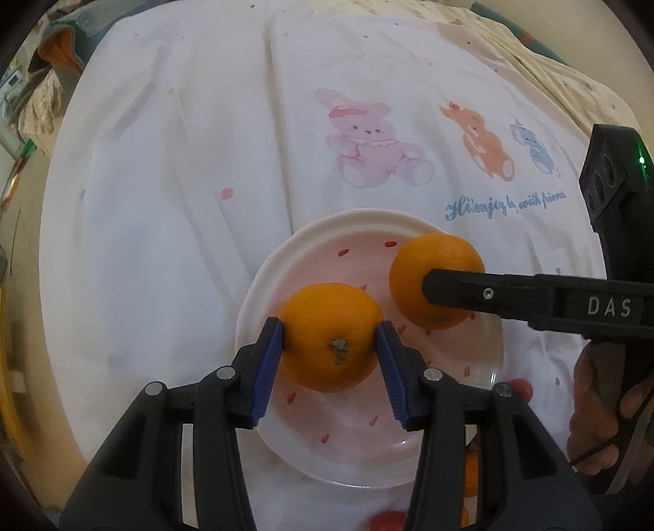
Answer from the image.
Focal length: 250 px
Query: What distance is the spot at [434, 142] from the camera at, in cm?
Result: About 24.6 centimetres
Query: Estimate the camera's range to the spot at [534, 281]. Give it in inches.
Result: About 2.9 inches
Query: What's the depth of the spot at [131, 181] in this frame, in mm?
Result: About 158 millimetres
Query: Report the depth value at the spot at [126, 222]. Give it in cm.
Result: About 14.8 centimetres
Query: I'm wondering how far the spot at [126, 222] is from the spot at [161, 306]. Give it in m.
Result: About 0.075 metres
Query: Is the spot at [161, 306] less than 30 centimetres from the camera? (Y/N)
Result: Y
